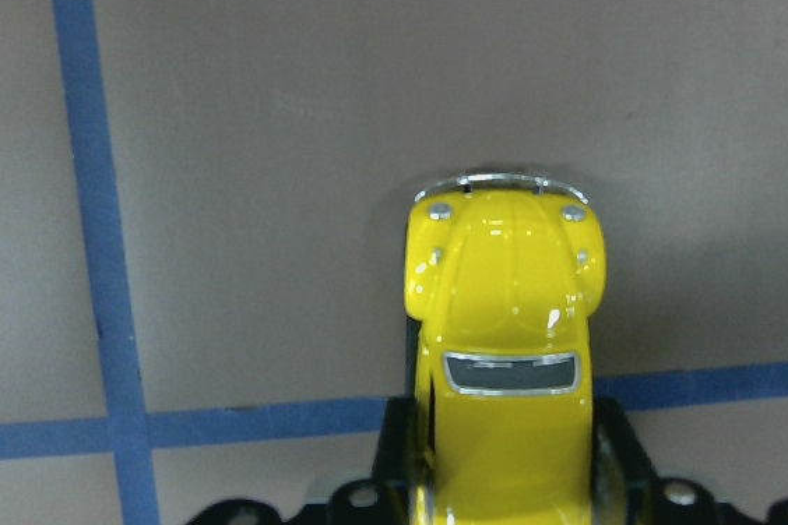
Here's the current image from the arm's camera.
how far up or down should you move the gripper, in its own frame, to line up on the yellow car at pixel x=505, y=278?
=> Up by 4.2 cm
